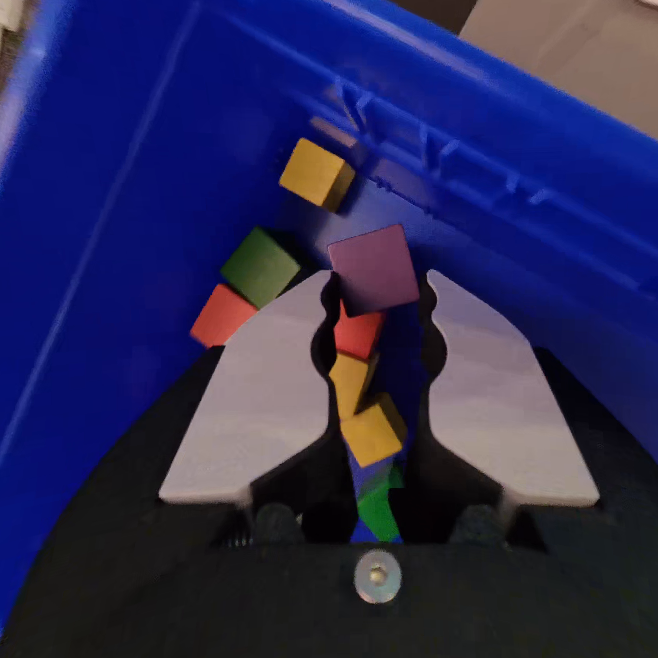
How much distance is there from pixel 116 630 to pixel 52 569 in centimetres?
1.7

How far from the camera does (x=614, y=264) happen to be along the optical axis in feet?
0.31

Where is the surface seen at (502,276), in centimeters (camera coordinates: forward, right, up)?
(15.2, 7.3, 2.2)

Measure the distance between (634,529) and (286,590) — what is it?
0.165ft

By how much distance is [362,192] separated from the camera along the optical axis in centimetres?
16.4

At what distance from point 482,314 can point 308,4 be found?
3.01 inches

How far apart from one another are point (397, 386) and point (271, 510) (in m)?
0.12

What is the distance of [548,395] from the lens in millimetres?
75

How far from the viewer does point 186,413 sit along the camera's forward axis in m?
0.08

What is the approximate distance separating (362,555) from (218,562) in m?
0.02

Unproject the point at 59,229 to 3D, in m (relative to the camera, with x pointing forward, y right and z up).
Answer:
(0.105, -0.066, 0.025)

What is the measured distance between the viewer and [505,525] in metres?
0.06

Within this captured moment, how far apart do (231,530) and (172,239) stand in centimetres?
10.0

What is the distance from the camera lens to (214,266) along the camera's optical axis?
0.16 metres

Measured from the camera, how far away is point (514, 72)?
5.7 cm

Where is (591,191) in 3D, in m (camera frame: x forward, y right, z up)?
(0.069, 0.051, 0.027)

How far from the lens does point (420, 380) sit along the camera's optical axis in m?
0.17

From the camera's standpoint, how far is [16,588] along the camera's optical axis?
0.16 m
